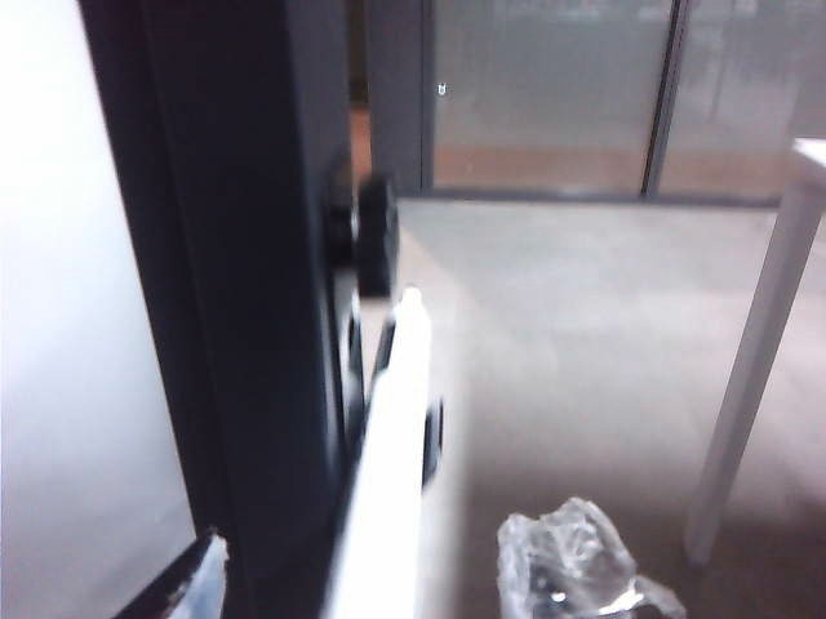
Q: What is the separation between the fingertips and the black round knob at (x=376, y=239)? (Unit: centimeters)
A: 4.9 cm
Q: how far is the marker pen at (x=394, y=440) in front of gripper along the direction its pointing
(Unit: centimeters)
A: 3.1 cm
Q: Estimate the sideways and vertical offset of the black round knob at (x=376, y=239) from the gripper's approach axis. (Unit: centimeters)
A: right by 0.1 cm / up by 3.9 cm
